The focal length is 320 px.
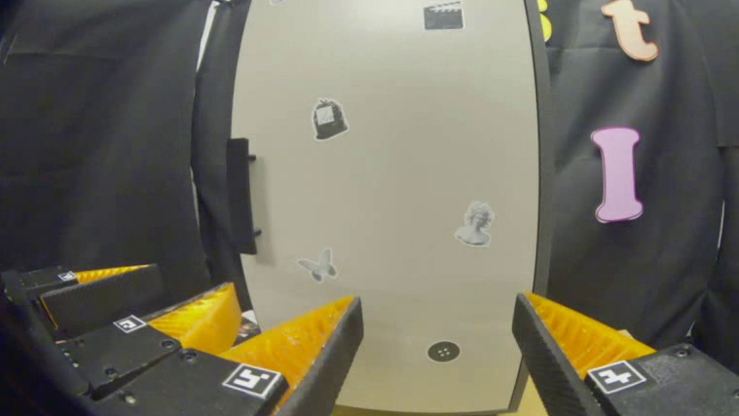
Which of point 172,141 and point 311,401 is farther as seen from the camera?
point 172,141

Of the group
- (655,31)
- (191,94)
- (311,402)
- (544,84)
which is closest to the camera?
(311,402)

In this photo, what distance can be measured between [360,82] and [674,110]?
88.7 cm

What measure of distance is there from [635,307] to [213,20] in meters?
1.765

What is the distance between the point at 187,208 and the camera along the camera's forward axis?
0.900 meters

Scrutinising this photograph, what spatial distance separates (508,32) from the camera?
24.2cm

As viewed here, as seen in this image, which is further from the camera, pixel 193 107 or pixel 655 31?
pixel 193 107

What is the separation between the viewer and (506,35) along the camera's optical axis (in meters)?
0.243

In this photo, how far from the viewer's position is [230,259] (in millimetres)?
954

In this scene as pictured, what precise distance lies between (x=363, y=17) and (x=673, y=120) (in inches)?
34.44

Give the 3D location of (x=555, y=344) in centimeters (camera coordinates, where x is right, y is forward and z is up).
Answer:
(6.7, 9.4, -6.3)

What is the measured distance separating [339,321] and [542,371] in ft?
0.299

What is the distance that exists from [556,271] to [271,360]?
0.768 m

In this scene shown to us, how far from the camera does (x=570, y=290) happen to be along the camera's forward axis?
663mm

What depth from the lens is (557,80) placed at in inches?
25.28

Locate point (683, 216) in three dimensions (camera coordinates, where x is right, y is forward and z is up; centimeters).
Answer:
(85.4, 53.1, -5.9)

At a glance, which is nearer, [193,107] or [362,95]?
[362,95]

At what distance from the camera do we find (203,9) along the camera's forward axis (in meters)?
0.803

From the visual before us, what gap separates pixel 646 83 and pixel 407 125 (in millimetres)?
805

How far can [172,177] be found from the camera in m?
0.844

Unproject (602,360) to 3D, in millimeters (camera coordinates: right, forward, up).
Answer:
(75, 73, -64)

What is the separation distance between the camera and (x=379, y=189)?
0.996 ft

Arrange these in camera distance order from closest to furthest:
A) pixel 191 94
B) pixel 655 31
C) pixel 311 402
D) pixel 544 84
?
pixel 311 402 < pixel 544 84 < pixel 655 31 < pixel 191 94
